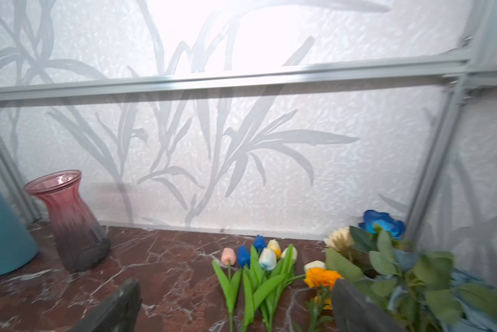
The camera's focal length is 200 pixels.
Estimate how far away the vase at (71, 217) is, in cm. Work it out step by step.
True span ≈ 23.0 cm
Edge pixels: (49, 174), (95, 264)
Span in pixels = sqrt((95 - 49)^2 + (264 - 174)^2) = 101 px
Depth = focal length * true span / span in pixels = 200 * 23.0 / 101 = 45.5 cm
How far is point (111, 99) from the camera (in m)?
0.52
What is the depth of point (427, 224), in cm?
45.5
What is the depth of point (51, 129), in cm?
58.5
